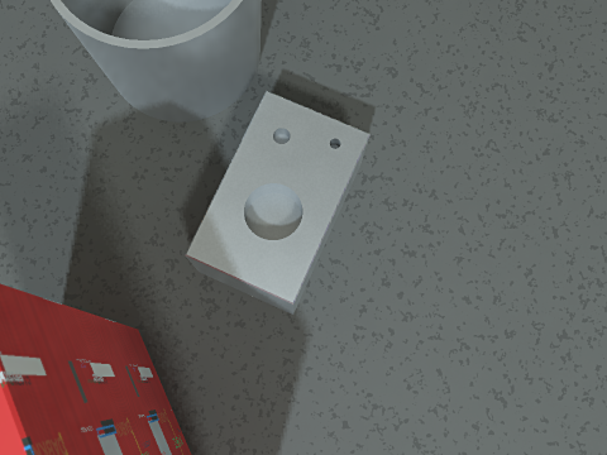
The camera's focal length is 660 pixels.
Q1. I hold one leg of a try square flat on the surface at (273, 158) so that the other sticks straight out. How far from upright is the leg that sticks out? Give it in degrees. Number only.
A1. 0

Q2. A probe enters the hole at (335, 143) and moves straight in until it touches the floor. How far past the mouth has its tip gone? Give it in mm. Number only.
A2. 7

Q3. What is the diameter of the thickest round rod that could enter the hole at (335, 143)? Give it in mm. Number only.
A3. 4

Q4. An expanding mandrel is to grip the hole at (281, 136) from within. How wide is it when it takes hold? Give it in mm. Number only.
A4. 7

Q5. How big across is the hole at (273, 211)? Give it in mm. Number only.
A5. 22

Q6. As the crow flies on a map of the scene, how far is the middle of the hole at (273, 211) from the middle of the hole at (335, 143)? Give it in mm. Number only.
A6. 36

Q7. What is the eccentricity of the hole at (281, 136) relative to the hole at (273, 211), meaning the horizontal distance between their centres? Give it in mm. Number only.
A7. 30

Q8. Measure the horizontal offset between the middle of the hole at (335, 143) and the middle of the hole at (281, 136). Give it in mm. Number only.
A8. 21

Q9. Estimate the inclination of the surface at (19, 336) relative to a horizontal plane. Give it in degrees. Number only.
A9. 90

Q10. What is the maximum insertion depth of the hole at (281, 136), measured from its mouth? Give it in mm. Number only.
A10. 7

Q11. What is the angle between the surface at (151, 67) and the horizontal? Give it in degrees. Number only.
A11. 87

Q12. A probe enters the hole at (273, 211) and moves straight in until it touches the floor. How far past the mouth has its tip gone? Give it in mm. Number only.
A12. 13

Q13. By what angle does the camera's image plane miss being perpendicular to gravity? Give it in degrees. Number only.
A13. 13

